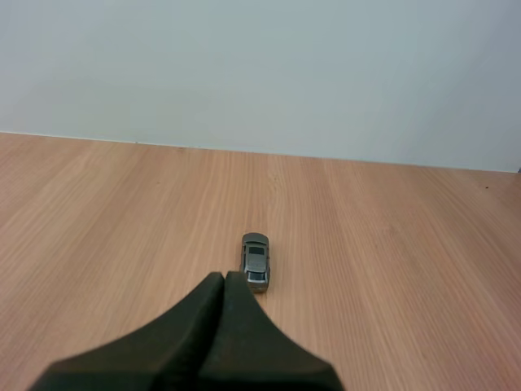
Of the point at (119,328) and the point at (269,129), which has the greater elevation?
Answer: point at (269,129)
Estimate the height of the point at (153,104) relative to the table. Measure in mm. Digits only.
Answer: 62
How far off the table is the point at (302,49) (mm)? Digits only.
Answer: 152
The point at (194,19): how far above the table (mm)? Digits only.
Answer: 176
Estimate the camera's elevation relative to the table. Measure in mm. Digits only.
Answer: 226
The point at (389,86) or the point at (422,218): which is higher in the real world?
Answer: point at (389,86)
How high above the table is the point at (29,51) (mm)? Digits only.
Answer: 121
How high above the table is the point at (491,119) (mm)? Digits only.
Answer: 84
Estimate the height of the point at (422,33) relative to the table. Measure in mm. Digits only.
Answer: 185
